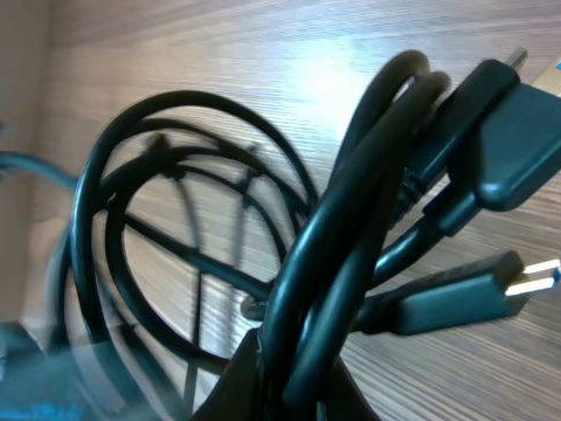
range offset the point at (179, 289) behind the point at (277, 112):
90 millimeters
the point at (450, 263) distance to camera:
239 millimeters
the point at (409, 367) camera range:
256 millimeters
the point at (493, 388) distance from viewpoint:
223 millimeters
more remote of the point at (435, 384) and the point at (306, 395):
The point at (435, 384)
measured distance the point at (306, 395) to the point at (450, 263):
205 millimeters
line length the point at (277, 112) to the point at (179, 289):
223 millimeters
